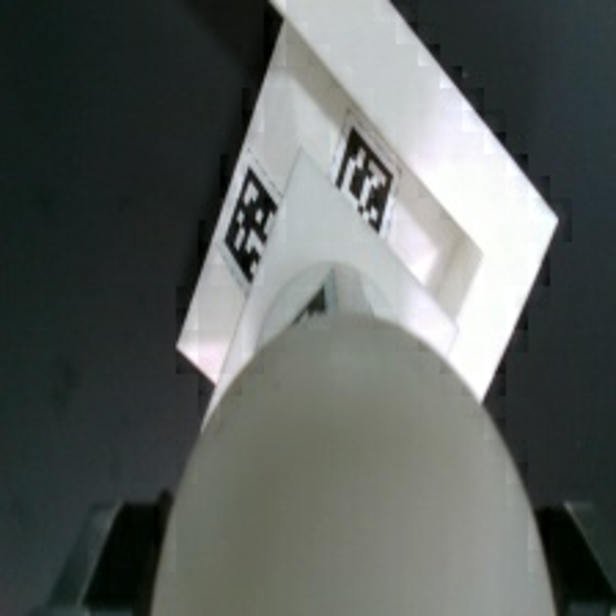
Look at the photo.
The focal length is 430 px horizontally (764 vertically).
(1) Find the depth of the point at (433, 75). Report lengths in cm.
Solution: The distance between the lens and the point at (433, 75) is 15.0 cm.
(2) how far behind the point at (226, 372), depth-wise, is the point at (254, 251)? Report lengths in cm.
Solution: The depth of the point at (254, 251) minus the depth of the point at (226, 372) comes out to 3.7 cm.
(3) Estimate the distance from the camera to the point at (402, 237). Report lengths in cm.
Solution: The depth of the point at (402, 237) is 17.5 cm.
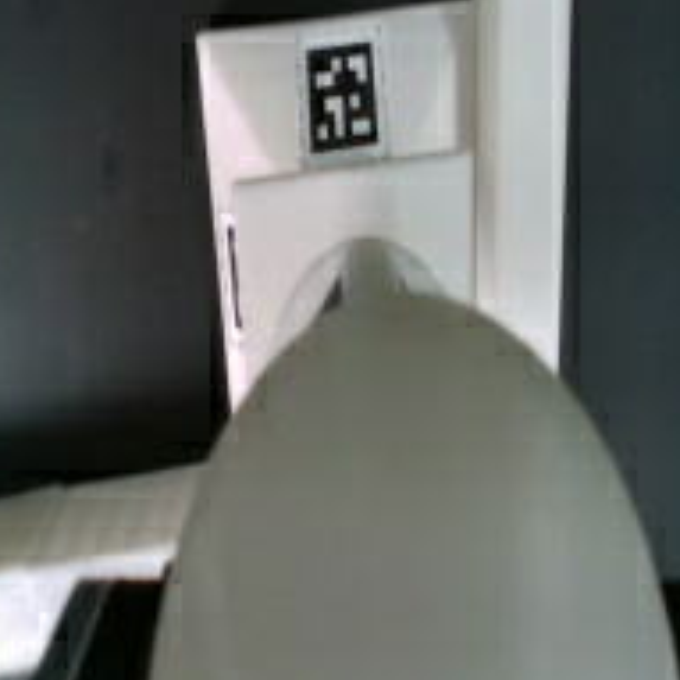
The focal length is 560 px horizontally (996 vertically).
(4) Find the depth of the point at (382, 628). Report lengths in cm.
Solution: The distance between the lens and the point at (382, 628) is 6.3 cm.
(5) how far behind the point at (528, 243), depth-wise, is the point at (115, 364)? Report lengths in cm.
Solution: The depth of the point at (115, 364) minus the depth of the point at (528, 243) comes out to 3.4 cm.
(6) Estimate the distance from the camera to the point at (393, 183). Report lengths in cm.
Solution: The depth of the point at (393, 183) is 13.1 cm.
